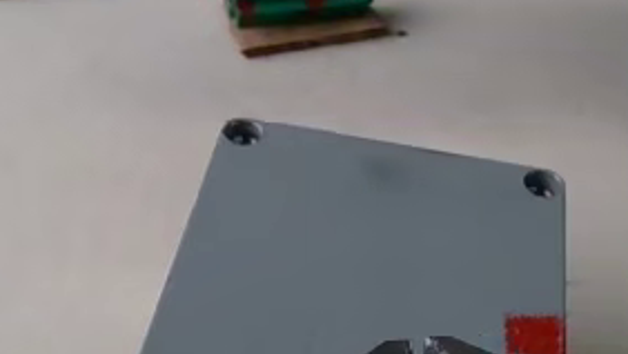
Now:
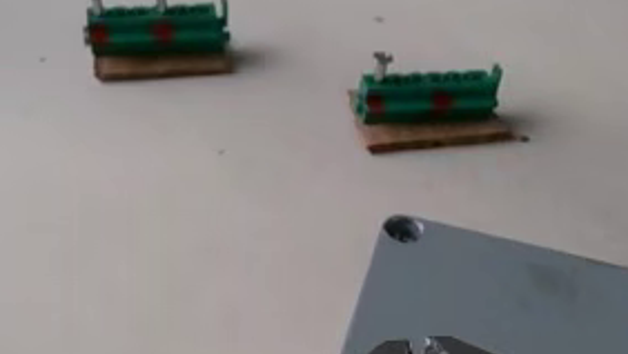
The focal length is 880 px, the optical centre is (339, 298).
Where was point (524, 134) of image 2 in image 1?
[400, 29]
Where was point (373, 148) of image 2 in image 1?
[247, 52]
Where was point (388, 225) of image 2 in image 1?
[227, 129]
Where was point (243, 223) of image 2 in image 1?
[115, 136]
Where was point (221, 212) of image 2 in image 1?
[92, 127]
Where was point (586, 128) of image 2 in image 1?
[462, 18]
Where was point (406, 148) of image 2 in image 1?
[282, 50]
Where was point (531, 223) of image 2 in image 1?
[403, 118]
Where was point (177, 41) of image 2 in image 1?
out of view
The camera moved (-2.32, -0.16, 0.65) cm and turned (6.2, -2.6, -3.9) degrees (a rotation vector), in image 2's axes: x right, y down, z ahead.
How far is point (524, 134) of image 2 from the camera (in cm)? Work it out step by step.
Same point in image 1: (400, 29)
Lens distortion: small
With the camera's turn undone = (400, 29) rotated by (-6.2, 2.6, 3.9) degrees = (453, 135)
Shift in x = 453 - 524 = -71 px
Pixels from centre = 453 - 339 = 114 px
Depth = (focal length * move right - pixels from centre * move ahead) / shift = (880 * (-2.32) - 114 * 0.65) / (-71) = (-2041.6 - 74.1) / (-71) = -2115.7 / (-71) = 29.8 cm
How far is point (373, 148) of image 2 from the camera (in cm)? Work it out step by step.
Same point in image 1: (247, 52)
Lens distortion: small
With the camera's turn undone = (247, 52) rotated by (-6.2, 2.6, 3.9) degrees = (302, 148)
Shift in x = 302 - 373 = -71 px
Pixels from centre = 302 - 339 = -37 px
Depth = (focal length * move right - pixels from centre * move ahead) / shift = (880 * (-2.32) - (-37) * 0.65) / (-71) = (-2041.6 - (-24.05)) / (-71) = -2017.55 / (-71) = 28.4 cm
